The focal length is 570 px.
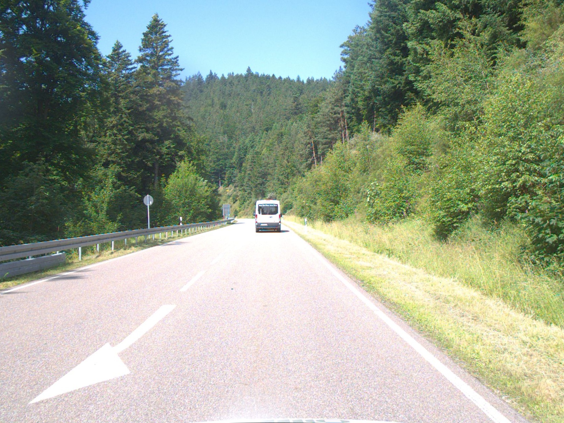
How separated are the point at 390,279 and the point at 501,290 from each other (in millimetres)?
3455

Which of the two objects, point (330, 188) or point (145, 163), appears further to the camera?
point (145, 163)

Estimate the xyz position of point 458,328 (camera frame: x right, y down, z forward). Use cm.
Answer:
(237, 150, 769)

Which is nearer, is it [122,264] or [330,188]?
[122,264]

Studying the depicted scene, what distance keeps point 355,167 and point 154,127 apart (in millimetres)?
32889

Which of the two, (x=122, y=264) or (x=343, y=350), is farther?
(x=122, y=264)

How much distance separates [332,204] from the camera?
162 feet

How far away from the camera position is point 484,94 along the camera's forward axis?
83.4 feet

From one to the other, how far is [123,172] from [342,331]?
226 ft

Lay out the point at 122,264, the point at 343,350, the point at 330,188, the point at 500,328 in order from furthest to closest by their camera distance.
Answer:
the point at 330,188 → the point at 122,264 → the point at 500,328 → the point at 343,350

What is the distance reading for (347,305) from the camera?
9.63 m

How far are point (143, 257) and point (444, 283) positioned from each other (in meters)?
11.6

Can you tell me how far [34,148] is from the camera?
1583 inches

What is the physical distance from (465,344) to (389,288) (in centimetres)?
466

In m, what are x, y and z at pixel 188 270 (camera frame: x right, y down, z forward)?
(-2.57, 1.53, 15.54)

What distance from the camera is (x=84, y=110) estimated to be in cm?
3938

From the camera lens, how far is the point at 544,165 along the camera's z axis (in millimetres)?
11834

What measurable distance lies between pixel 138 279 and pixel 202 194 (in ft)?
202

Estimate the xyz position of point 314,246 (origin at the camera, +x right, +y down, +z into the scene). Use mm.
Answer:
(1502, 1569, 26428)

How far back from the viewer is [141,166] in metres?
76.3

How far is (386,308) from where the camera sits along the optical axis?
9.43m

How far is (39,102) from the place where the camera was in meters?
42.7

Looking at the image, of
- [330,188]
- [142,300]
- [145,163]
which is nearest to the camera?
[142,300]
